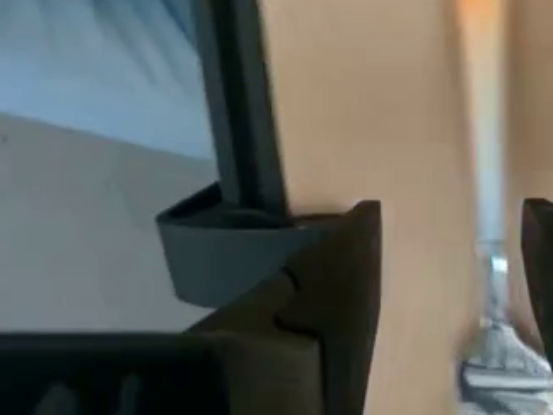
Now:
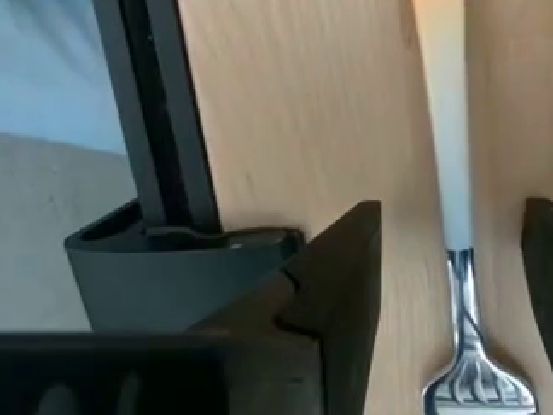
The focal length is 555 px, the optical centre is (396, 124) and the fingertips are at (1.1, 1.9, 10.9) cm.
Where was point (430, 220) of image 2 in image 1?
[467, 210]
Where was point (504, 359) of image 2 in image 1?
[526, 335]
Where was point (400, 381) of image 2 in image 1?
[438, 349]
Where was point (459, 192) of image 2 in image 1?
[494, 185]
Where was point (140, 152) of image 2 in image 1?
[224, 143]
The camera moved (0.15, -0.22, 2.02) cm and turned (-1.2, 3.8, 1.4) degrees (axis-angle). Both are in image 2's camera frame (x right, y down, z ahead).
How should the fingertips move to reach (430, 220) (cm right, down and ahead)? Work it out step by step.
Same point in image 1: (467, 210)
Lens distortion: small
With the camera's turn undone = (467, 210) rotated by (1.2, -3.8, -1.4) degrees = (432, 196)
Disparity in y = 196 - 220 = -24 px
Pixels from centre = 196 - 124 = 72 px
Depth = (focal length × move down - pixels from centre × move ahead) / disparity = (555 × (-0.22) - 72 × 2.02) / (-24) = (-122.1 - 145.44) / (-24) = -267.54 / (-24) = 11.1 cm
Right of the camera = (x - centre x) × depth / focal length = (430 - 396) × 11.1 / 555 = 0.7 cm
Down from the camera = (y - centre y) × depth / focal length = (220 - 124) × 11.1 / 555 = 1.9 cm
Offset = (right, down, depth) - fingertips = (0.7, 1.9, 11.1) - (1.1, 1.9, 10.9) = (-0.4, 0.0, 0.2) cm
Would the fingertips close on that exact spot? yes
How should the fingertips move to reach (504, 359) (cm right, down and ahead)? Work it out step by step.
Same point in image 1: (526, 335)
Lens distortion: small
With the camera's turn undone = (526, 335) rotated by (1.2, -3.8, -1.4) degrees = (492, 316)
Disparity in y = 316 - 359 = -43 px
Pixels from centre = 316 - 124 = 192 px
Depth = (focal length × move down - pixels from centre × move ahead) / disparity = (555 × (-0.22) - 192 × 2.02) / (-43) = (-122.1 - 387.84) / (-43) = -509.94 / (-43) = 11.9 cm
Right of the camera = (x - centre x) × depth / focal length = (504 - 396) × 11.9 / 555 = 2.3 cm
Down from the camera = (y - centre y) × depth / focal length = (359 - 124) × 11.9 / 555 = 5.0 cm
Offset = (right, down, depth) - fingertips = (2.3, 5.0, 11.9) - (1.1, 1.9, 10.9) = (1.2, 3.1, 1.0) cm
Would the fingertips close on that exact spot? no
